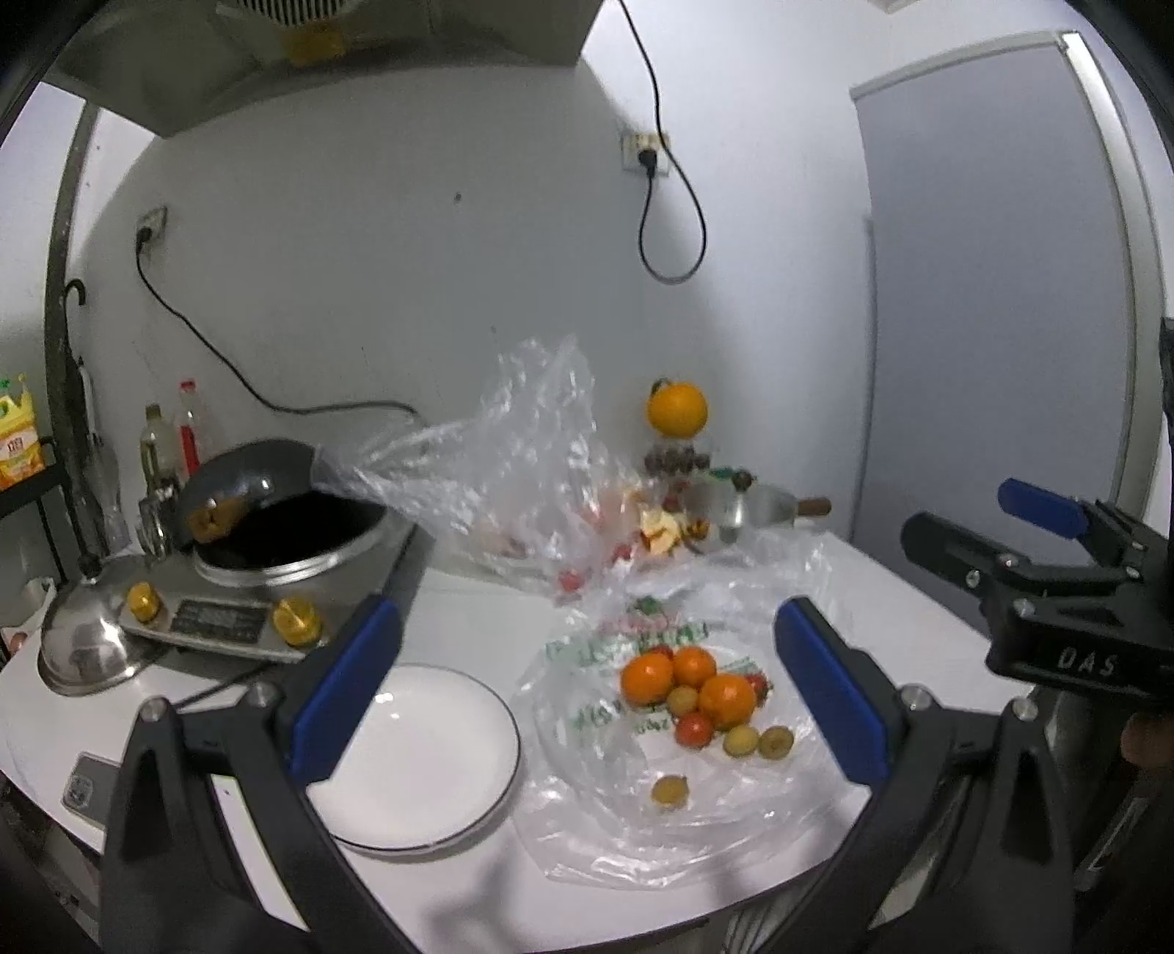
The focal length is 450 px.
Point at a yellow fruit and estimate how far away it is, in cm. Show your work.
Position in the image: (679, 412)
Edge pixels: (647, 407), (707, 413)
Apparent size = sqrt((707 - 647)^2 + (413 - 407)^2) = 60 px
True size ≈ 9.7 cm
Distance from the camera = focal length * true size / apparent size = 450 * 9.7 / 60 = 72.8 cm
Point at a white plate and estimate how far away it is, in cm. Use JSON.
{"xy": [425, 770], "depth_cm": 25.6}
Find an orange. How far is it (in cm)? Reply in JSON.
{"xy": [727, 697], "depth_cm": 29.1}
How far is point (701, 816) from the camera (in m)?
0.223
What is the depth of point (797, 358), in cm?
84.4
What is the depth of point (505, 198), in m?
0.650
